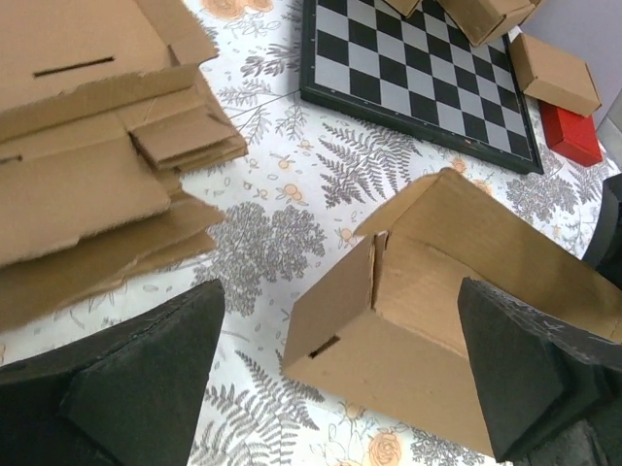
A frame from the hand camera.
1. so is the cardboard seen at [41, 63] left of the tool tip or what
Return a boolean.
true
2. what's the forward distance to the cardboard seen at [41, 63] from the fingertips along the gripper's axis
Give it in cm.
17.1 centimetres
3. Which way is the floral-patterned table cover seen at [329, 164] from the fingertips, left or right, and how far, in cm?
left 1.5 centimetres
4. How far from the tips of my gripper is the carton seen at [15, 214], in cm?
19.9 centimetres
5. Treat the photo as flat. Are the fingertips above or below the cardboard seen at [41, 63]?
below
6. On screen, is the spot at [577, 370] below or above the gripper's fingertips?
below
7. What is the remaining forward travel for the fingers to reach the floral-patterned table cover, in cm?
21.2 centimetres
